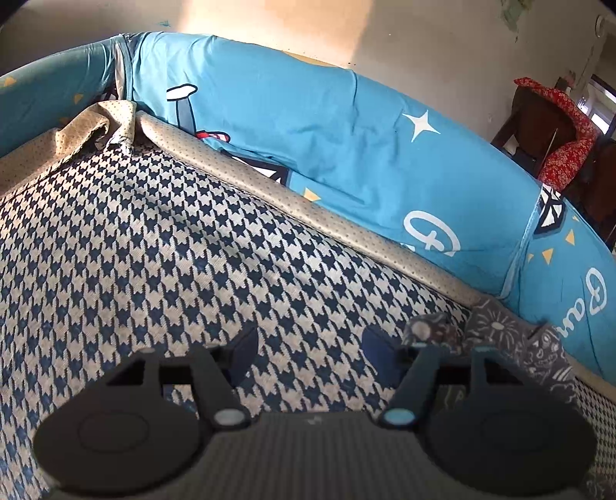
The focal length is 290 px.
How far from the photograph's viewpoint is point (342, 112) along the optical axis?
300mm

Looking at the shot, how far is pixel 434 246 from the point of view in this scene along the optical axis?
327mm

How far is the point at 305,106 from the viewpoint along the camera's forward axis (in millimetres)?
309

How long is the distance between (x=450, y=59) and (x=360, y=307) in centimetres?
108.0

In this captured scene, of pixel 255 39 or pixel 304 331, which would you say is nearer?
pixel 304 331

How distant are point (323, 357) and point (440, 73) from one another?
111.4cm

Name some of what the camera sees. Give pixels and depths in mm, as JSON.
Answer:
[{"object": "grey patterned garment", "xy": [501, 339], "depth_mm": 252}, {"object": "navy-and-cream houndstooth cover", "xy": [154, 246], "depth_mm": 251}, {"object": "bright blue sheet", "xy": [347, 142], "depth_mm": 312}]

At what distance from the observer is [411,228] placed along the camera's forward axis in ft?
1.085

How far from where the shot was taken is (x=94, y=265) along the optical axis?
0.217m

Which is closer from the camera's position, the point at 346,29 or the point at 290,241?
the point at 290,241

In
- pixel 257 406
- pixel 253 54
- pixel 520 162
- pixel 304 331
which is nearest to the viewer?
pixel 257 406

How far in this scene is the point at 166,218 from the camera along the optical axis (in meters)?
0.270

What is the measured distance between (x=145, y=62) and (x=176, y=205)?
0.299m

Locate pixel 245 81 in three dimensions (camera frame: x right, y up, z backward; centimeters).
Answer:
(-9.0, 24.3, -31.4)

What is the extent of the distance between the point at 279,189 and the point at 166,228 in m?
0.142

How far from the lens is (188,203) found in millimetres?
303

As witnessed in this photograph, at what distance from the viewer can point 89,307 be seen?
0.194 m

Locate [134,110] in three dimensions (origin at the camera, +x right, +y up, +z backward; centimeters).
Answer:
(-27.8, 23.9, -33.2)
